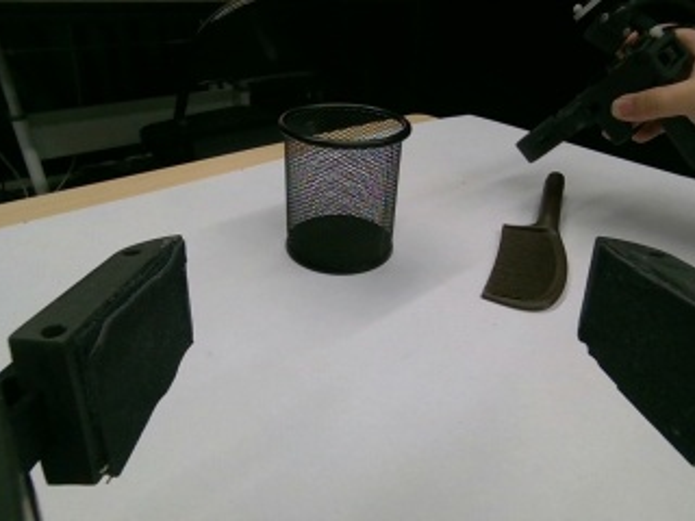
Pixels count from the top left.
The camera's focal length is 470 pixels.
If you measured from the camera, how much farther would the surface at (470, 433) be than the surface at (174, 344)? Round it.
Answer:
Around 0.14 metres
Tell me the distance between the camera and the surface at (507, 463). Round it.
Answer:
Around 0.22 metres
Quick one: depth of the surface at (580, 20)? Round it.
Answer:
Around 0.37 metres
